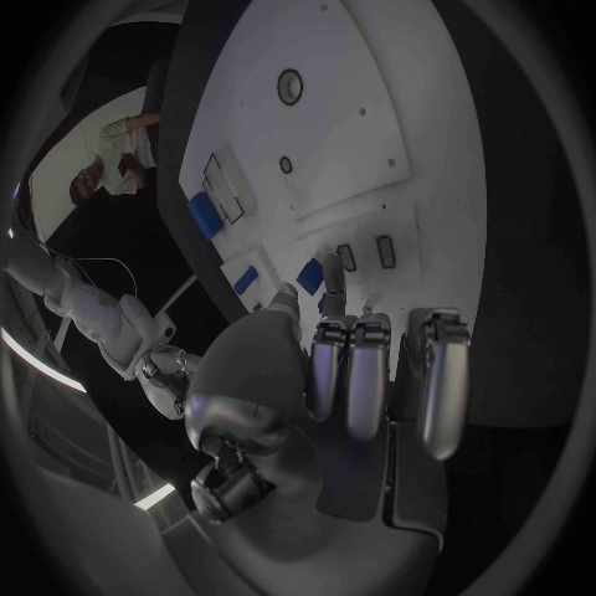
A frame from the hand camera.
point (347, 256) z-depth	13.9 cm
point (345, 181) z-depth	10.5 cm
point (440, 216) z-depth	8.5 cm
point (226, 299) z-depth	46.9 cm
